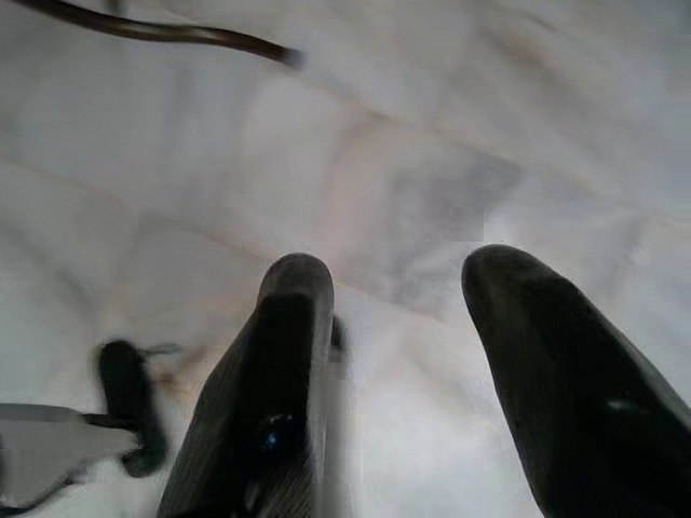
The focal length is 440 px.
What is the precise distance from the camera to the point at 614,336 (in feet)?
0.220

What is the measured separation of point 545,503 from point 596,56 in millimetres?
888

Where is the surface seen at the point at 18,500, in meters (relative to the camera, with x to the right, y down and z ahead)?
(-0.273, 0.207, 0.362)

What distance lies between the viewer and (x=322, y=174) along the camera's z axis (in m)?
0.644

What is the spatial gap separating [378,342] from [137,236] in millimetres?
409

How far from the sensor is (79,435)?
0.452 meters

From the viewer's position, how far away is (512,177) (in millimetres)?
635

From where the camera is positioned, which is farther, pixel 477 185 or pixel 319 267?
pixel 477 185

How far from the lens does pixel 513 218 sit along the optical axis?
0.629 m

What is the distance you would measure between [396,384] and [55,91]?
2.854ft

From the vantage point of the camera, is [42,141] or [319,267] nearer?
[319,267]

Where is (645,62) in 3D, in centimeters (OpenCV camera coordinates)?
(54.0, -34.3, 78.5)

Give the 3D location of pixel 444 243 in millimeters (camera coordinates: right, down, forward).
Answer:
(141, -13, 630)

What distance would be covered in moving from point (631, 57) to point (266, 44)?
2.135 ft

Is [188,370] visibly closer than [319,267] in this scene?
No

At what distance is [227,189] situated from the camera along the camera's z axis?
0.658 m

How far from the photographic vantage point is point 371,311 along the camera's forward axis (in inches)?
24.76

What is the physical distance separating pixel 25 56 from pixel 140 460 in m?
0.830

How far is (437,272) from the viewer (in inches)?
24.72

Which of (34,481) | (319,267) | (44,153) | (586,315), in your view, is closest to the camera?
(586,315)

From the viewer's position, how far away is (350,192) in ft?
2.100

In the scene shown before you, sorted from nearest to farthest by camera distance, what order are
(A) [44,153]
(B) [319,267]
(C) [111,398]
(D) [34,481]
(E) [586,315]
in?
(E) [586,315]
(B) [319,267]
(D) [34,481]
(C) [111,398]
(A) [44,153]

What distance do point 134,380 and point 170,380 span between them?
0.047 metres
